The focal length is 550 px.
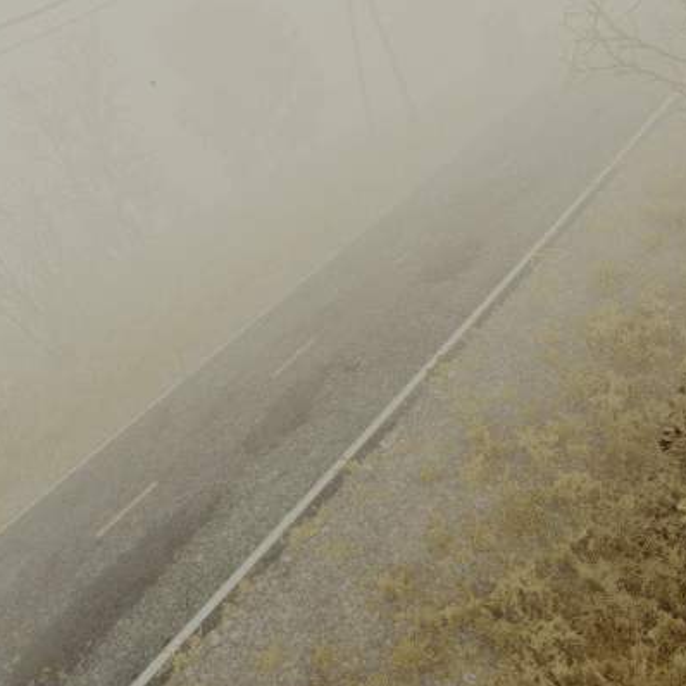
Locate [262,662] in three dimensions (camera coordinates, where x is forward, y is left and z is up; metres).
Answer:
(6.86, 1.06, -4.15)

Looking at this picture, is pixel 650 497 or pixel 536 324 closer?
pixel 650 497

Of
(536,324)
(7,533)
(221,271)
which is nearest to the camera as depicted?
(536,324)

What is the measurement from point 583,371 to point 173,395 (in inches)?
388

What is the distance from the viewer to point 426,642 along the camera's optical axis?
6.08 meters

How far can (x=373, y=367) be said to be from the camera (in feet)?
37.8

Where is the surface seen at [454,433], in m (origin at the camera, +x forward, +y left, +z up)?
(9.24, -1.76, -1.51)

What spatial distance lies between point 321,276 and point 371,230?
2972 mm

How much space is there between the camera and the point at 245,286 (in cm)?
1989

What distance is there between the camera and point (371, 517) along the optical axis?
832cm

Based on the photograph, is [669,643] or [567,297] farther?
[567,297]

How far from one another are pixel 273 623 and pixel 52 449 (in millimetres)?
10618

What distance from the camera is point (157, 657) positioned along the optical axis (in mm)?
7309

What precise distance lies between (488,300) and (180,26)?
2957cm

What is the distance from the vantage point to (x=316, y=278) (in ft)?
57.2

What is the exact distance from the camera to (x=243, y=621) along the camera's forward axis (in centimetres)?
751

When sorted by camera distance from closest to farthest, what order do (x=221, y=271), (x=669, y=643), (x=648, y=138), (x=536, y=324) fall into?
(x=669, y=643) < (x=536, y=324) < (x=648, y=138) < (x=221, y=271)

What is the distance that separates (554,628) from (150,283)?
24943 millimetres

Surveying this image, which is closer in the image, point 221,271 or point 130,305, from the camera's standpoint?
point 221,271

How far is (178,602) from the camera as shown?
26.3 feet

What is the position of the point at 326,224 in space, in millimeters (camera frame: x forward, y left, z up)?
(21233, 750, 4428)

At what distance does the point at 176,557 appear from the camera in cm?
881

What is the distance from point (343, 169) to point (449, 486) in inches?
890
